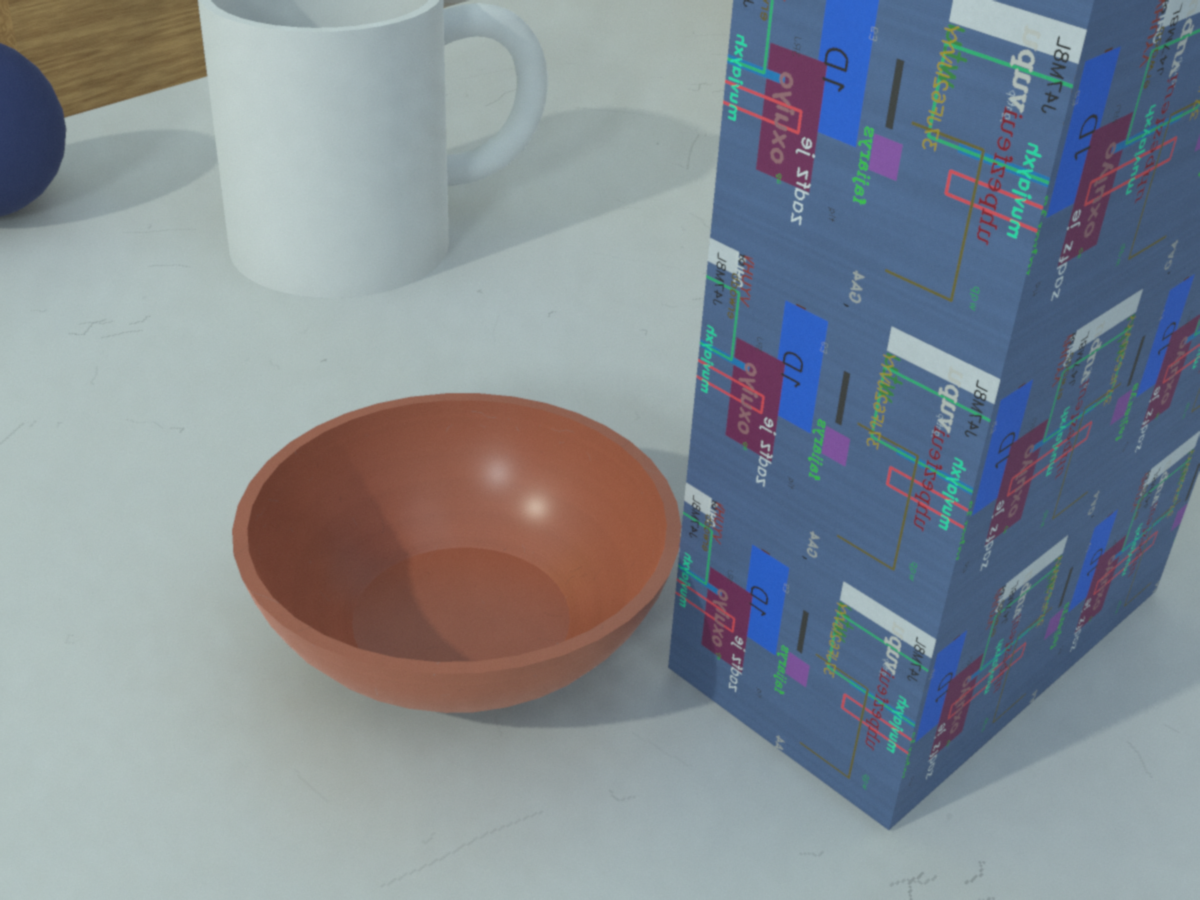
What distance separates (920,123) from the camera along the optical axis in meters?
0.20

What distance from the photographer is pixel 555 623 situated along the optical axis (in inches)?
12.12

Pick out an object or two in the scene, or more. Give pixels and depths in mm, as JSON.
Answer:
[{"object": "bowl", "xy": [456, 548], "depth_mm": 327}]

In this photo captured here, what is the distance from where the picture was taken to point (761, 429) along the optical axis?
0.827 feet

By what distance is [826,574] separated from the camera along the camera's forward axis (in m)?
0.25

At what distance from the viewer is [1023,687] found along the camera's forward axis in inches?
11.40

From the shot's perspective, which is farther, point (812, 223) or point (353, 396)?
point (353, 396)

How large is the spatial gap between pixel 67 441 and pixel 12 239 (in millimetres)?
118

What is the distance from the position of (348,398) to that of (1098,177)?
0.23 meters

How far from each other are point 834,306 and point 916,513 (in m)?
0.04

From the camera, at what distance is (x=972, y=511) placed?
0.23 metres

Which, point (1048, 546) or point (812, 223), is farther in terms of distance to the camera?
point (1048, 546)

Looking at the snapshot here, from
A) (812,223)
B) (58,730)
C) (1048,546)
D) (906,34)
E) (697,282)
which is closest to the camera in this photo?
(906,34)

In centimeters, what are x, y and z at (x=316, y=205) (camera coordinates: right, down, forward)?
(-8.2, -7.0, 40.7)

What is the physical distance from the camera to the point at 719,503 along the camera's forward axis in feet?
0.88

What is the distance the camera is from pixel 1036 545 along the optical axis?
255 millimetres

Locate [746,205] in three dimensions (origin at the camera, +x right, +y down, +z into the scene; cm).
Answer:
(2.4, -4.0, 23.4)

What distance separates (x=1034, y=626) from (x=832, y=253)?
3.80 inches
